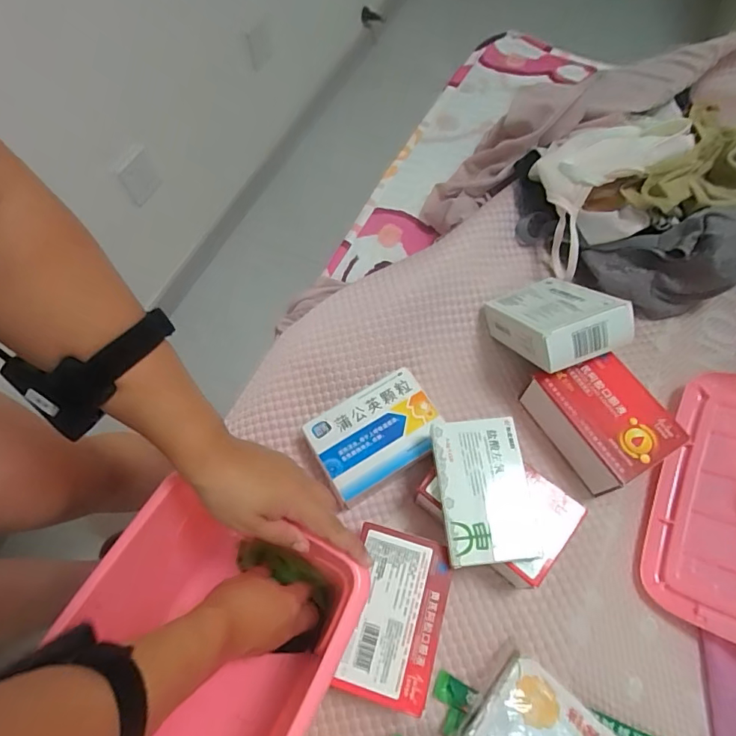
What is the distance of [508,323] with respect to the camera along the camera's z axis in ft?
1.74

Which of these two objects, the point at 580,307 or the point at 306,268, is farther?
the point at 306,268

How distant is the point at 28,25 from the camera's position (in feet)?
2.16

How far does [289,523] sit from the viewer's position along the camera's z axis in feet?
1.21

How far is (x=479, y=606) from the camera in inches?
19.13

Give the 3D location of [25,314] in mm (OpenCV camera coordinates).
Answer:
(-198, -31, 275)

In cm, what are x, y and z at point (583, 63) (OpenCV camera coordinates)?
(38.4, -54.3, 84.7)

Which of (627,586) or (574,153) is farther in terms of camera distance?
(574,153)

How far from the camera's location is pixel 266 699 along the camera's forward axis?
1.543 feet

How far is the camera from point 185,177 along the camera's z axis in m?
1.19

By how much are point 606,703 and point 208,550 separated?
1.371 ft

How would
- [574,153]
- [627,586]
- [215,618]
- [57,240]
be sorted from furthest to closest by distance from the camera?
[574,153], [627,586], [215,618], [57,240]

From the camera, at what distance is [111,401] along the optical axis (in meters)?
0.32

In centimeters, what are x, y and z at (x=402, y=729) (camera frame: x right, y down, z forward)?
(3.2, 33.7, 44.4)

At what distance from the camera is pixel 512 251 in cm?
62.4

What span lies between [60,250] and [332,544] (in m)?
0.27

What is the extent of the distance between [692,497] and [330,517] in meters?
0.40

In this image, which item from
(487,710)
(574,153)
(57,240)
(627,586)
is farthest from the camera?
(574,153)

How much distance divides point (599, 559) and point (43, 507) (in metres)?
0.62

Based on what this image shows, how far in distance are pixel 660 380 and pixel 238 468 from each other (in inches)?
20.01

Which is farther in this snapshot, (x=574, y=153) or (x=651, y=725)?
(x=574, y=153)

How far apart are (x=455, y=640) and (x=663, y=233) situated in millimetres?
516

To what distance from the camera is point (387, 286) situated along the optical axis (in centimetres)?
59.2
